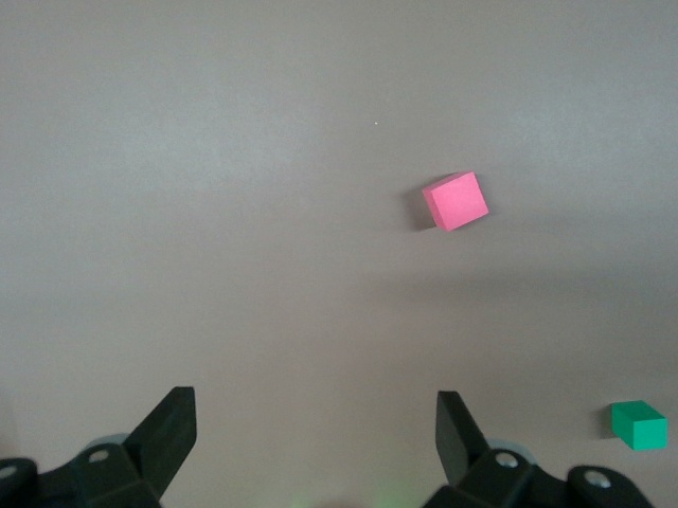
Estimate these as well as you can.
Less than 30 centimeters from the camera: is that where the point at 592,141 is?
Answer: No.
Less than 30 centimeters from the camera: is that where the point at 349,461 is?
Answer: No.
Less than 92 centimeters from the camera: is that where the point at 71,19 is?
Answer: Yes.
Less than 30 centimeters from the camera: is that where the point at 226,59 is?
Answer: No.
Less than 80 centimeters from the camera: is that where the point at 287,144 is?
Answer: Yes.
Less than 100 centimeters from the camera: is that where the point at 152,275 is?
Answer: Yes.
